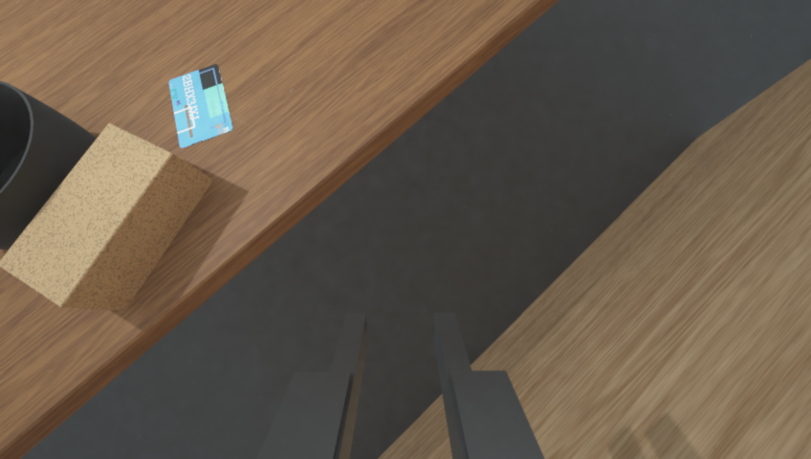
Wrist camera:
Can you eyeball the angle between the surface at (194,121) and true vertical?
90 deg.
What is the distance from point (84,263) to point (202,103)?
18.0 centimetres.
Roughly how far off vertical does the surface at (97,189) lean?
90 deg.
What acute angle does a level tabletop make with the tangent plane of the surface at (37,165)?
90 deg.
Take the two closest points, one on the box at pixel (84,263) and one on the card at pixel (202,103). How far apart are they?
1.4 centimetres.
